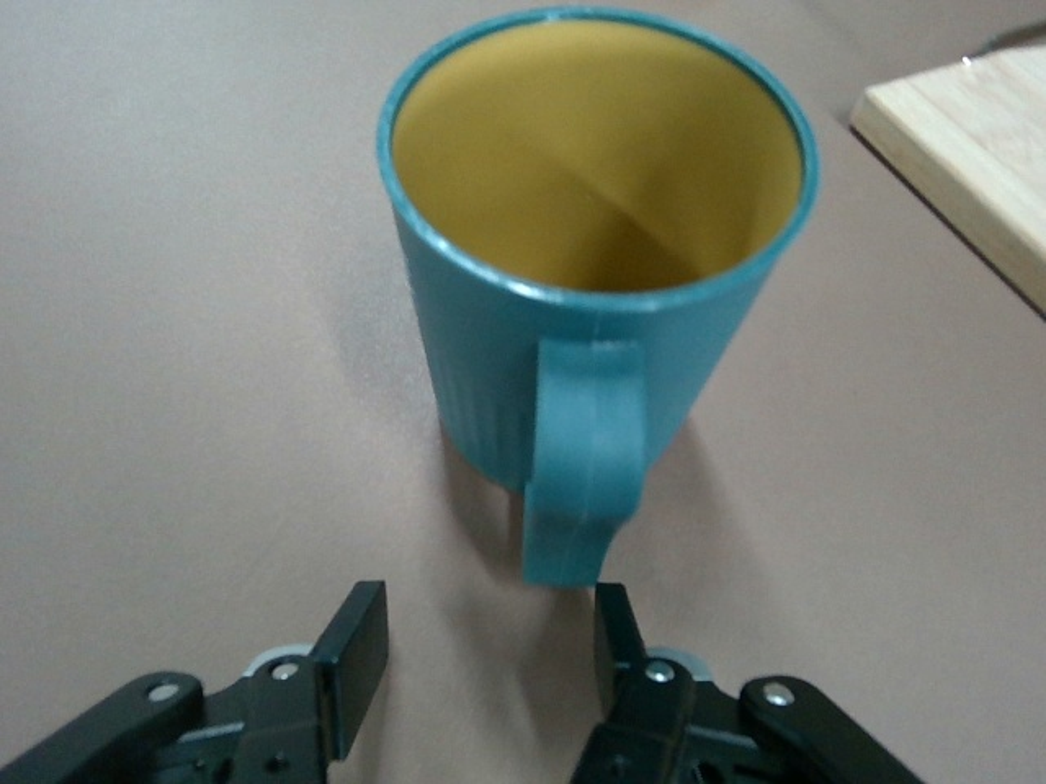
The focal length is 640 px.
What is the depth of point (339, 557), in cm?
17.3
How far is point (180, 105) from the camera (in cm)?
26.7
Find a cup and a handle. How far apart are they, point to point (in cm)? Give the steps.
Cup: pixel (600, 172), depth ≈ 16.3 cm
Handle: pixel (590, 428), depth ≈ 9.9 cm
Offset across the image ≈ 6.4 cm
Depth offset = 16.3 - 9.9 = 6.4 cm
Distance = √(offset across the image² + depth offset²) = √(6.4² + 6.4²) = 9.1 cm
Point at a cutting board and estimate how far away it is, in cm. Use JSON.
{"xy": [960, 126], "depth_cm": 25.2}
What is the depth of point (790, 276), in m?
0.23
